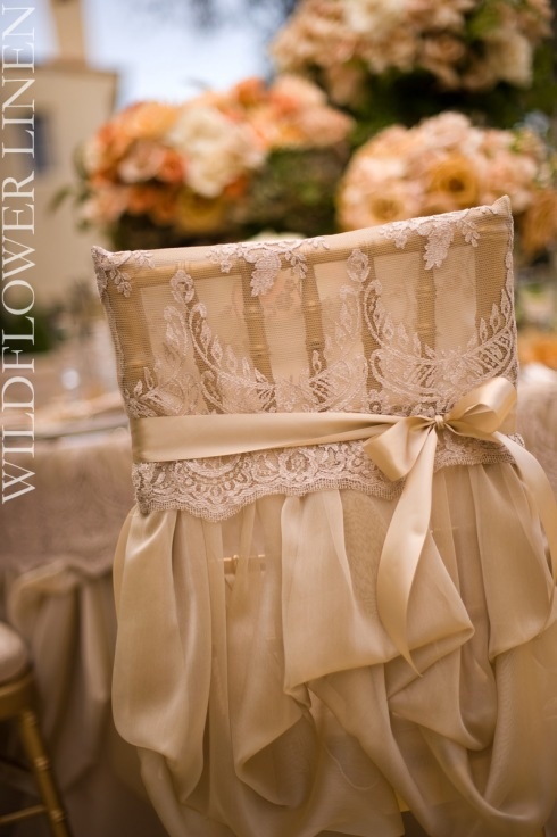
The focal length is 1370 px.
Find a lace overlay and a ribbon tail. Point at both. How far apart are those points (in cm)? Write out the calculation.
Lace overlay: at (312, 342), depth ≈ 132.5 cm
Ribbon tail: at (405, 549), depth ≈ 130.6 cm
Difference in the image plane ≈ 21.8 cm
Depth difference = 132.5 − 130.6 = 1.9 cm
Straight-line distance = √(difference in the image plane² + depth difference²) = √(21.8² + 1.9²) = 21.9 cm
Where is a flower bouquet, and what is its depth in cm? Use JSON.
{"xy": [216, 165], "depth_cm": 197.1}
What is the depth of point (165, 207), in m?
2.023
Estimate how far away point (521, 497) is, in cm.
136.7
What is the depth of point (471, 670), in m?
1.381
